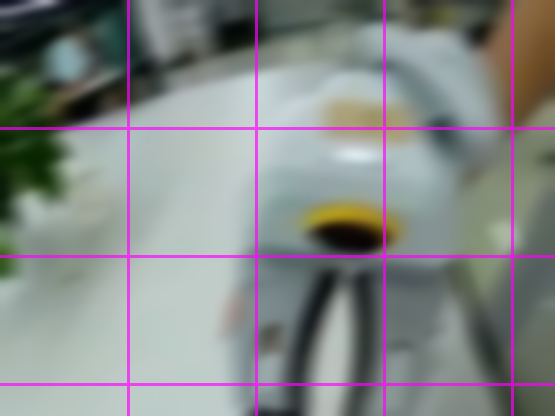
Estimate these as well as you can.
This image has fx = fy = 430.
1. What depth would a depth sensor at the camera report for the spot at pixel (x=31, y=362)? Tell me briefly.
Depth: 42.4 cm.
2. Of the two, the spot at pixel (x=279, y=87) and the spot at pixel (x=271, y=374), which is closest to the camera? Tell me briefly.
The spot at pixel (x=271, y=374) is nearer.
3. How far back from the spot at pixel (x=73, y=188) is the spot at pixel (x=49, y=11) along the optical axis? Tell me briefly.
Depth difference is 431.7 cm.
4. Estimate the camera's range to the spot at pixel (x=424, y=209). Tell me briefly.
The depth is 11.0 cm.
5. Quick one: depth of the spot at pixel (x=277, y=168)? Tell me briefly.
Close to 11.4 cm.
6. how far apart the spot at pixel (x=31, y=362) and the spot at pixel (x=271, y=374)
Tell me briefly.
Looks like 41.4 cm.
